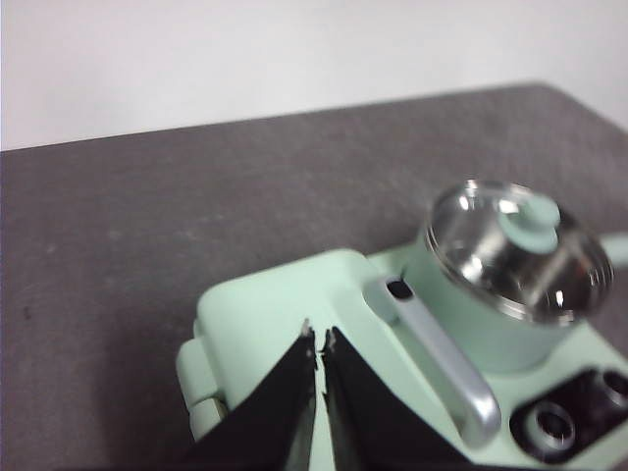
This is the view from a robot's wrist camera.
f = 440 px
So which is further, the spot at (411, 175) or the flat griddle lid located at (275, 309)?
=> the spot at (411, 175)
